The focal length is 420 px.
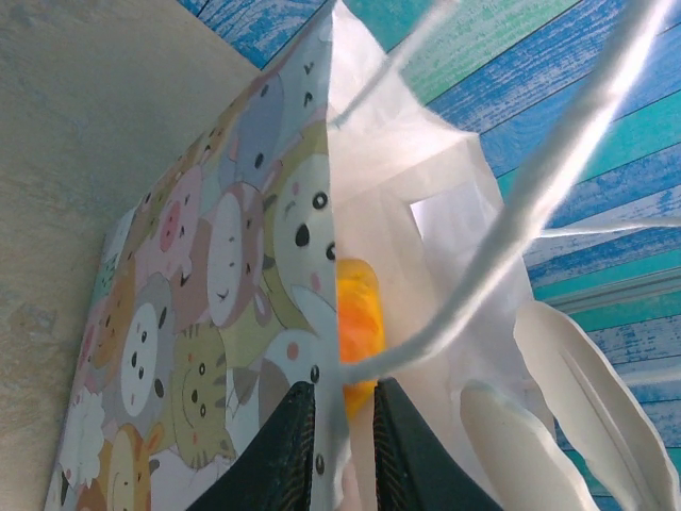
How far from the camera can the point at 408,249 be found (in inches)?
9.98

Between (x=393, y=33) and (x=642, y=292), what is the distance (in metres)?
0.764

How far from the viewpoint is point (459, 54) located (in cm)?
51.3

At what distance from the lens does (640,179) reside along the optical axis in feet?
2.144

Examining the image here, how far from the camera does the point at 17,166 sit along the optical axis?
0.299m

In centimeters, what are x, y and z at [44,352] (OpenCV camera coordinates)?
(-20.1, 6.5, 27.6)

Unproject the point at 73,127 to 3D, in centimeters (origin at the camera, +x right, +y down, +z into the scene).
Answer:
(-22.0, -10.6, 33.7)

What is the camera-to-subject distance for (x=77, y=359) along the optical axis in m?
0.288

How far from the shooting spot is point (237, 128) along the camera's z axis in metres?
0.173

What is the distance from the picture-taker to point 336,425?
9.6cm

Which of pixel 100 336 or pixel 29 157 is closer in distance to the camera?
pixel 100 336

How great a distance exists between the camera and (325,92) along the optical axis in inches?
5.12

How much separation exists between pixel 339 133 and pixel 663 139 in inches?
23.91

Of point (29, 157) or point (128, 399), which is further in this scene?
point (29, 157)

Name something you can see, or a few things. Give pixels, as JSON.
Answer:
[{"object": "white loop handle", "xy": [532, 192]}]

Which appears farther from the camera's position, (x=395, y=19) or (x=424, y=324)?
(x=395, y=19)

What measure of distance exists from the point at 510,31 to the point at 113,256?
0.485m

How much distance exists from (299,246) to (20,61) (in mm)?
351
